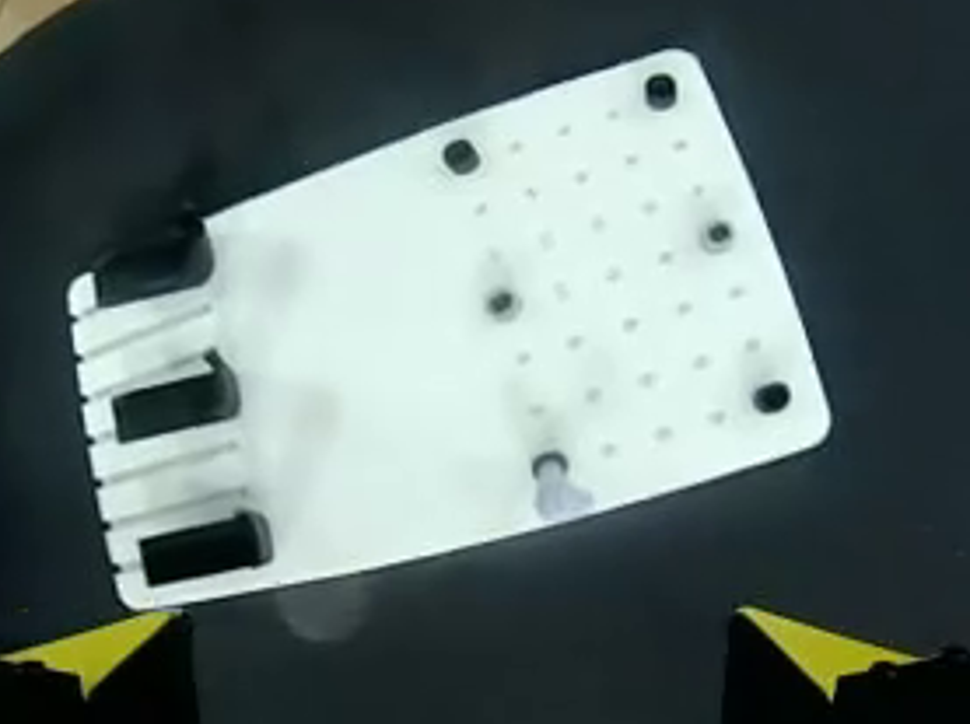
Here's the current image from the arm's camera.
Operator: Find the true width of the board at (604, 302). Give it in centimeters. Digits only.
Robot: 15.8
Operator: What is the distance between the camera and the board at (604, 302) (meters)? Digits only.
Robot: 0.260
